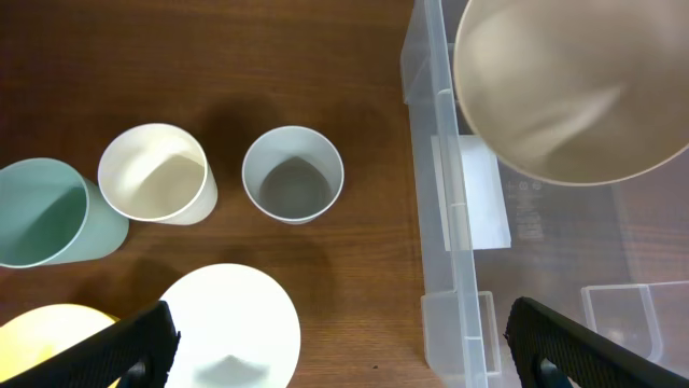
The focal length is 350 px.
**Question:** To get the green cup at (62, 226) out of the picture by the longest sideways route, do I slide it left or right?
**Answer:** right

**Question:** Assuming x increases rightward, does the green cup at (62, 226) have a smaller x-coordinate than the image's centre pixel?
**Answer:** yes

